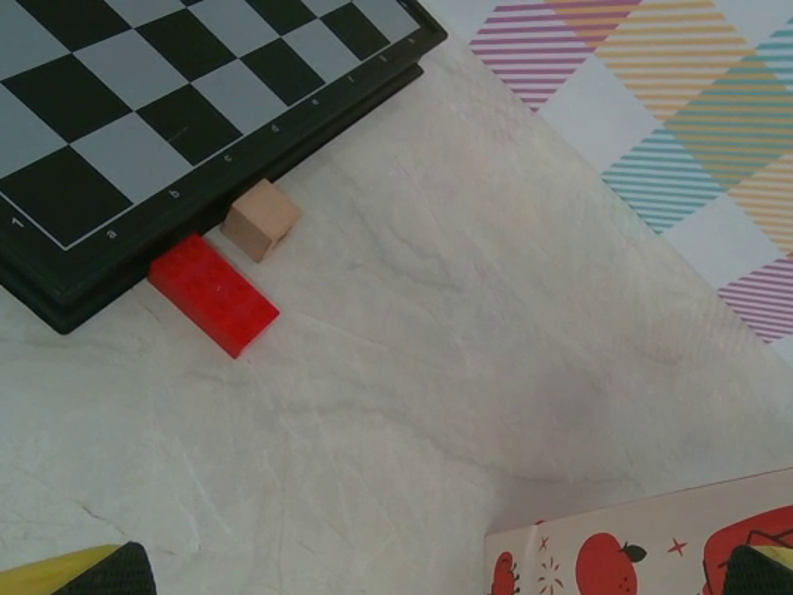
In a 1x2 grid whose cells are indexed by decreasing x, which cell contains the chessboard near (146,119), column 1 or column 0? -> column 1
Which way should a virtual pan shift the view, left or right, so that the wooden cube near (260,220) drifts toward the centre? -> left
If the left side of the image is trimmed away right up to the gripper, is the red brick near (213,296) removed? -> yes
